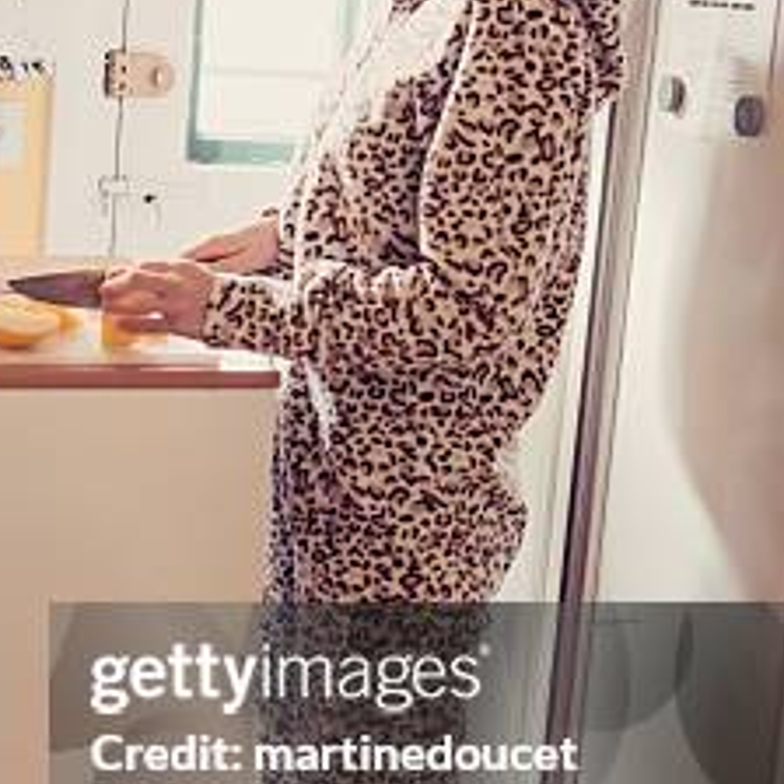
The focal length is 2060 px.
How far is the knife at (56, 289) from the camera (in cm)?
202.1
